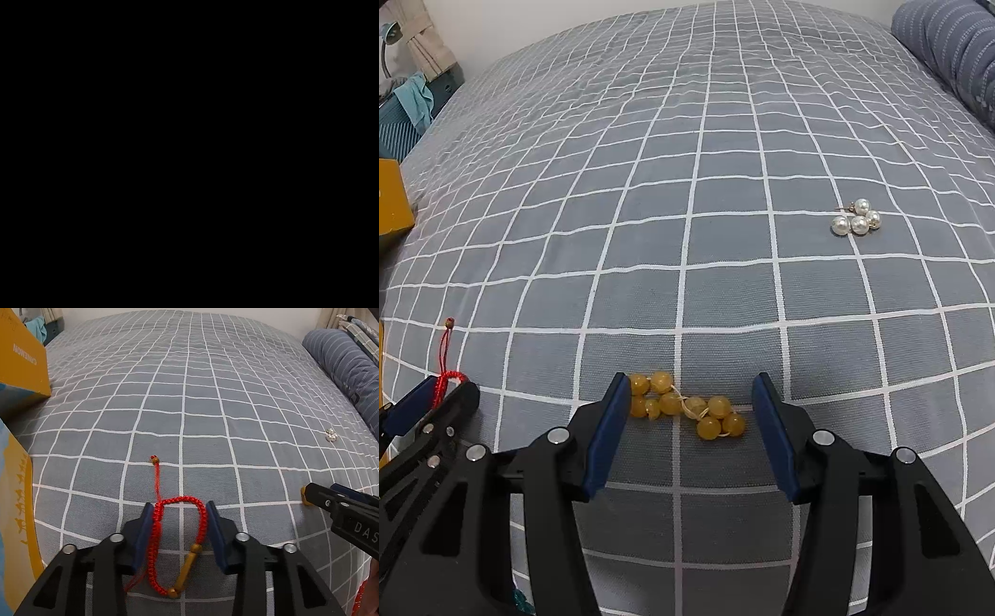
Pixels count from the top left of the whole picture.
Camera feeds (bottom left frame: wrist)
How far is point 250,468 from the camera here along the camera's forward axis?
15.0 centimetres

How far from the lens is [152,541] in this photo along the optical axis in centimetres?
10.4

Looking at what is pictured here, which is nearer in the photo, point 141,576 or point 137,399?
point 141,576

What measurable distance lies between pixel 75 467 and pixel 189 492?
0.111 metres

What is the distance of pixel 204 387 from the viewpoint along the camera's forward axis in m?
0.235

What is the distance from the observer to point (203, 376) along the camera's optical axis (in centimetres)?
25.7

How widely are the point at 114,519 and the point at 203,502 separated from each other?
0.071 metres

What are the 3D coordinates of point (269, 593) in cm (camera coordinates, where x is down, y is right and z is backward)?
(10.2, 6.6, -8.7)

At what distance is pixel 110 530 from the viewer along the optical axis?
106mm

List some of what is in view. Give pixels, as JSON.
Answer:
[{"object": "red braided bracelet", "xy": [177, 538]}]

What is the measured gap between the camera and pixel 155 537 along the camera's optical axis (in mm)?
106

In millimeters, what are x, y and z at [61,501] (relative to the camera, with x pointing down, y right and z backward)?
(34, -113, -110)

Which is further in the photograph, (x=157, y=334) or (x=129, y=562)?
(x=157, y=334)

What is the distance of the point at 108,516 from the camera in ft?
0.368

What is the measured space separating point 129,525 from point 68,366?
482 millimetres

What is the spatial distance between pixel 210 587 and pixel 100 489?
0.116m

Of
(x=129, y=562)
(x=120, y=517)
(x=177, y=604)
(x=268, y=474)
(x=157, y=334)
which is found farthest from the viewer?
(x=157, y=334)

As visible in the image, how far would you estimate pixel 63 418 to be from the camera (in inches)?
6.66
